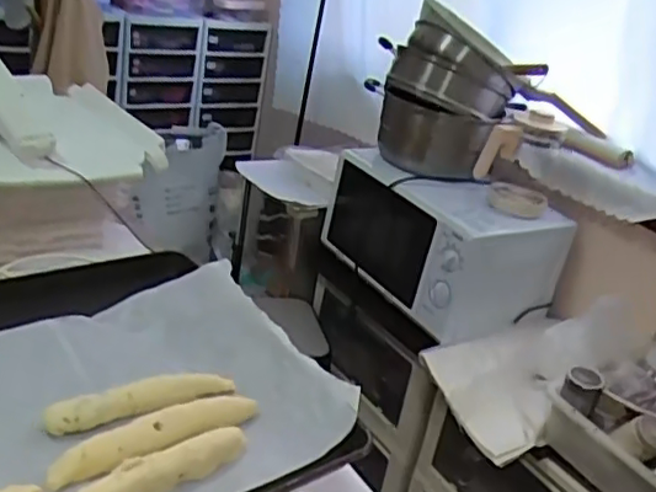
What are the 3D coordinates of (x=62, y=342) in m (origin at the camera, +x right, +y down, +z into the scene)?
(-0.282, 0.103, 0.766)

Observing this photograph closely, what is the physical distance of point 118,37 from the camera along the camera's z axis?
7.746ft

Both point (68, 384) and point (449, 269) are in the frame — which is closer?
point (68, 384)

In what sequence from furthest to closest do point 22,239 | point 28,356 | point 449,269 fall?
1. point 449,269
2. point 22,239
3. point 28,356

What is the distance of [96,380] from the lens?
766 mm

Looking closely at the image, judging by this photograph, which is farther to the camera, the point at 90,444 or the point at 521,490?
the point at 521,490

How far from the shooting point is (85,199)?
1.050 metres

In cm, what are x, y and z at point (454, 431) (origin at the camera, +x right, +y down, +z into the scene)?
(26.3, 38.4, 148.5)

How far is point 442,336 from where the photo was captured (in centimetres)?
159.2

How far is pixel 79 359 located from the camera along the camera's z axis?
768 millimetres

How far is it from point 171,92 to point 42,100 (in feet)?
4.540

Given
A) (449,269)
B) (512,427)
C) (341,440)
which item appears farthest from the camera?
(449,269)

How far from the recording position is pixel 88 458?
60.1 centimetres

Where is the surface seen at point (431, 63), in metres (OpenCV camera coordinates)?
(0.231, -0.409, 1.603)

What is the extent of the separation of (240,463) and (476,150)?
3.899 ft

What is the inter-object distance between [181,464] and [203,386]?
110mm

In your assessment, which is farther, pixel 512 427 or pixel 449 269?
pixel 449 269

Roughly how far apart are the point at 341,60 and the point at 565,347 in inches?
38.87

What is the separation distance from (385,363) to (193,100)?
4.607ft

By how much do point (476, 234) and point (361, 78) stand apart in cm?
56.2

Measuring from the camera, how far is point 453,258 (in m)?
1.472

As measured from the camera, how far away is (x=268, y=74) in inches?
109.89

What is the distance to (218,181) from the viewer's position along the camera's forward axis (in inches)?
105.58
